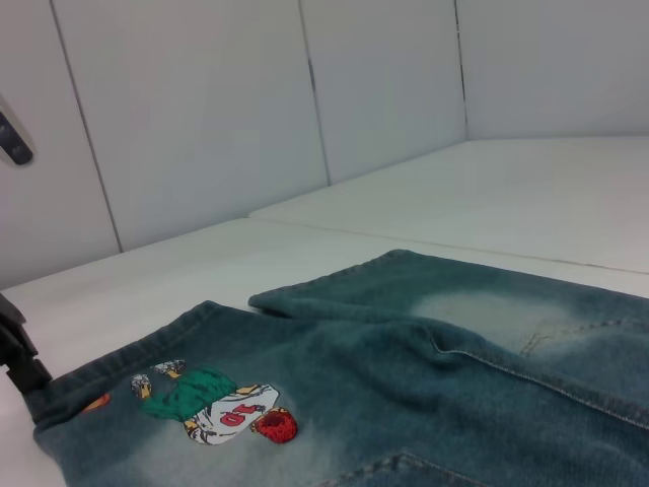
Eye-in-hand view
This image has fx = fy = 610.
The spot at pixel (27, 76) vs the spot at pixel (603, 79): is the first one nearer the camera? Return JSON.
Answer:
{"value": true}
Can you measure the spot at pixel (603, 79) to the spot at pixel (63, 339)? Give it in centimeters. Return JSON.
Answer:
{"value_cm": 94.3}
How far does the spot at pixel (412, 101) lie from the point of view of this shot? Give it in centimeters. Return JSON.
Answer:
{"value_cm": 119.7}
